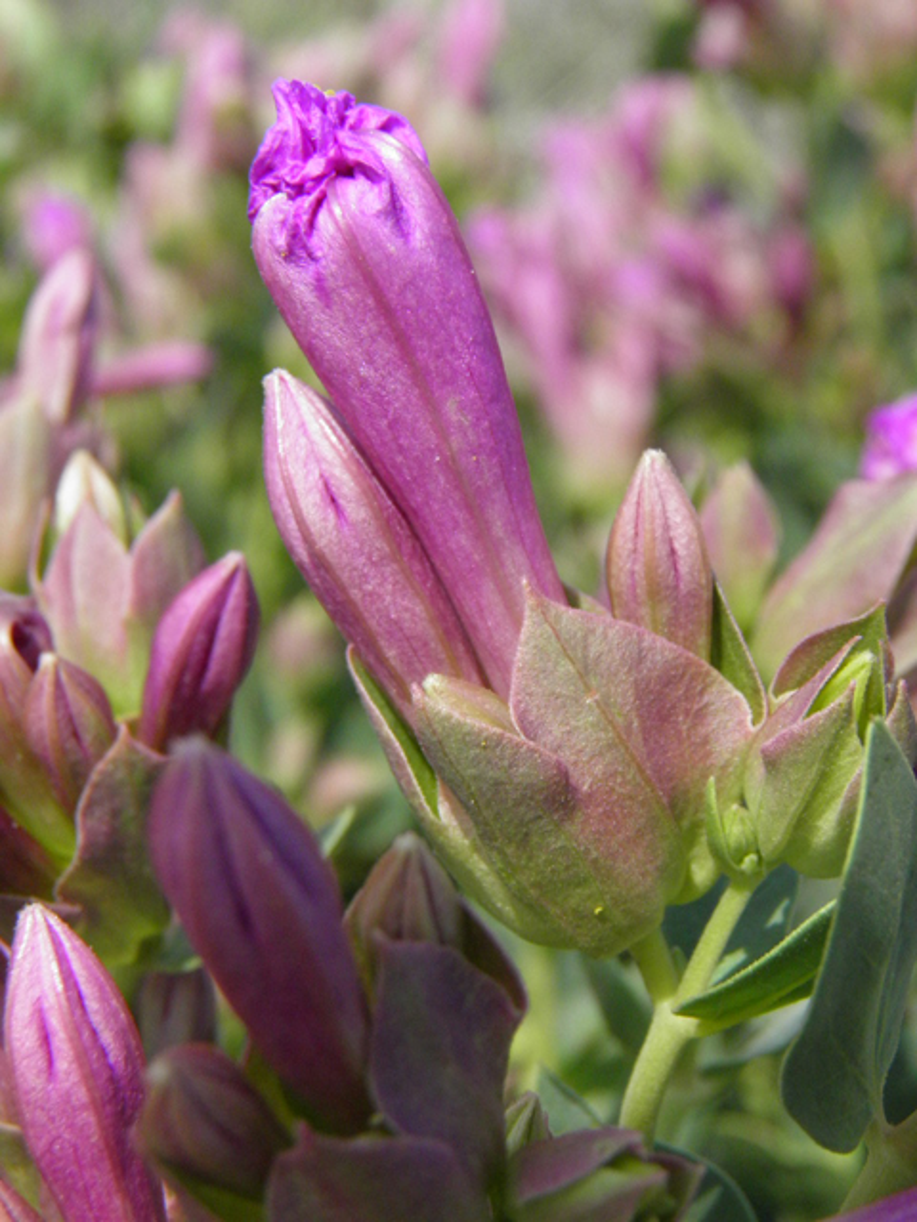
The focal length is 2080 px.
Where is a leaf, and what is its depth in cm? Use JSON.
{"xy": [117, 856], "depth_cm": 13.9}
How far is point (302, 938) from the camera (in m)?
0.111
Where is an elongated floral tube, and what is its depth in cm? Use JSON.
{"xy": [404, 344], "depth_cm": 12.6}
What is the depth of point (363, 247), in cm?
12.5
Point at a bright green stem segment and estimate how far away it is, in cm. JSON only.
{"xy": [669, 1001], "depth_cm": 13.2}
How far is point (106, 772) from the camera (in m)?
0.136
